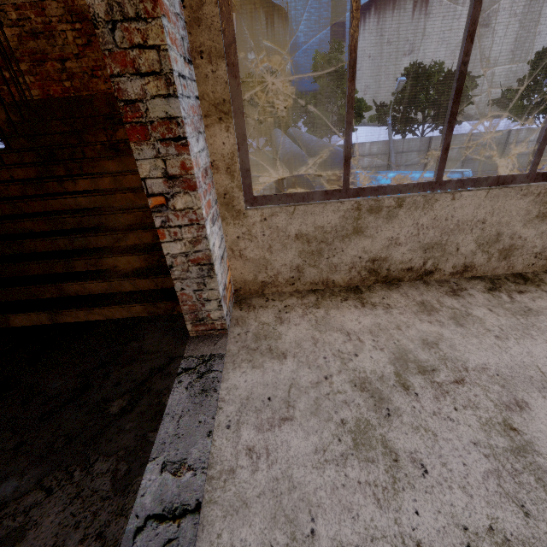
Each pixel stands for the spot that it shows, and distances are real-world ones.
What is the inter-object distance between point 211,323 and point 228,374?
43 cm

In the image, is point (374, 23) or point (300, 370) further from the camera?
point (374, 23)

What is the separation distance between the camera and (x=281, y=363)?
1.83 m

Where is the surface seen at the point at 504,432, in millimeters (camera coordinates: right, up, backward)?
(1141, -787, -1350)

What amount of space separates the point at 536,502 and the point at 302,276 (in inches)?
71.9

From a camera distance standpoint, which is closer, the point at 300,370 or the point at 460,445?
the point at 460,445

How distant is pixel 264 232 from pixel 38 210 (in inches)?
98.7

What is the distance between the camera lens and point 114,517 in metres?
1.17

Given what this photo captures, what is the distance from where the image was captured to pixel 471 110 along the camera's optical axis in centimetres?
7331

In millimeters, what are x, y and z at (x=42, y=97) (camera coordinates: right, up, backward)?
(-4104, 3133, -4855)

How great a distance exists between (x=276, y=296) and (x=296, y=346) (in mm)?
649

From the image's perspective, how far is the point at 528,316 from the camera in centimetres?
203

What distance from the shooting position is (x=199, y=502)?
3.91ft

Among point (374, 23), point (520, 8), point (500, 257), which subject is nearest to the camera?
point (500, 257)

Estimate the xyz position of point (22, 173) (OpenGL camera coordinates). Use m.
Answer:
(-2.81, 1.12, -3.06)

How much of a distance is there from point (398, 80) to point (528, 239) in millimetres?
20479

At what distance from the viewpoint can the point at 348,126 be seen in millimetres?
1892

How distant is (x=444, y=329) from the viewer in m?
1.98

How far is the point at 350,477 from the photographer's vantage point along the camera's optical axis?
1.24 m

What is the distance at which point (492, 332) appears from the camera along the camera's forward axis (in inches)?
75.5

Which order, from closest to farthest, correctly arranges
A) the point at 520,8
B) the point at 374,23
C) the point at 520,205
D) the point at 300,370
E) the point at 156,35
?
the point at 156,35 < the point at 300,370 < the point at 520,205 < the point at 520,8 < the point at 374,23

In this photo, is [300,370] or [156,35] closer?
[156,35]

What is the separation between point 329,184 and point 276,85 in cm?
2052
